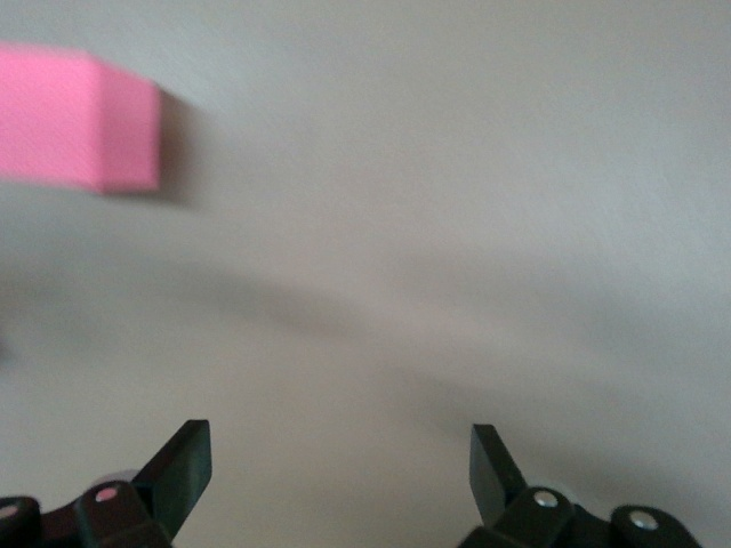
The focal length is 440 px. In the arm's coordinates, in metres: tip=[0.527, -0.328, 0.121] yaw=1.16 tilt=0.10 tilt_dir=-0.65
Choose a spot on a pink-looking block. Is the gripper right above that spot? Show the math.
Pink-looking block: at (74, 117)
Where the gripper would land: (357, 337)
Offset right in the picture ≈ -0.129 m
Offset up in the picture ≈ 0.131 m
Picture right, in the arm's axes = (cos(yaw), sin(yaw)) = (cos(1.16), sin(1.16)) = (0.399, 0.917)
Picture up, in the arm's axes = (-sin(yaw), cos(yaw)) = (-0.917, 0.399)
Move = offset right × picture right + offset up × picture up = -0.129 × (0.399, 0.917) + 0.131 × (-0.917, 0.399) = (-0.172, -0.066) m
Target = tip + move = (0.527, -0.328) + (-0.172, -0.066) = (0.355, -0.394) m
Distance to move = √((-0.172)² + (-0.066)²) = 0.184 m
Lined up (within 0.02 m)? 0.184 ≥ 0.02, so no
